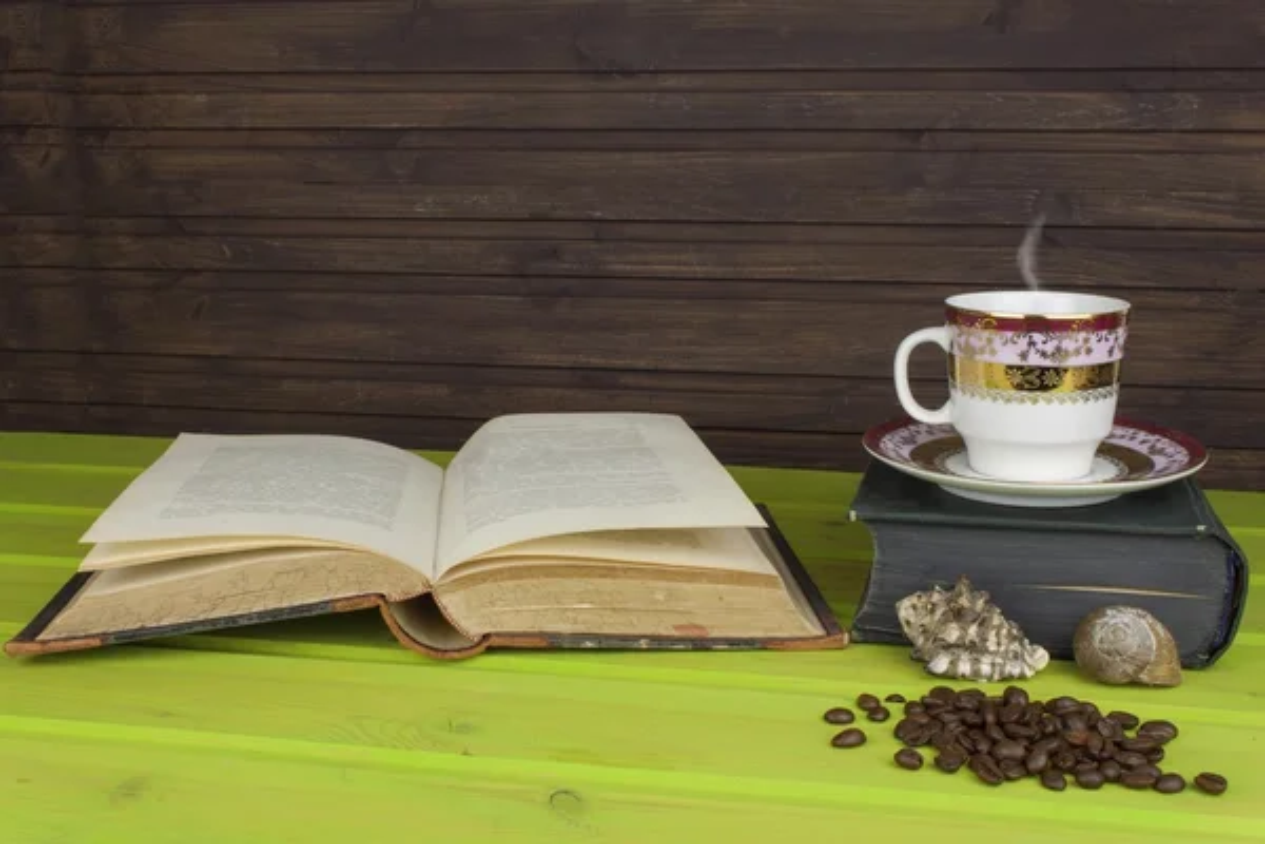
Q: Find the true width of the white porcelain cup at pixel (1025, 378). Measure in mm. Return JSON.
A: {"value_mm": 77}
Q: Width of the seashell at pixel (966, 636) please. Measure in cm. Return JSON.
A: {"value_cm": 3.7}
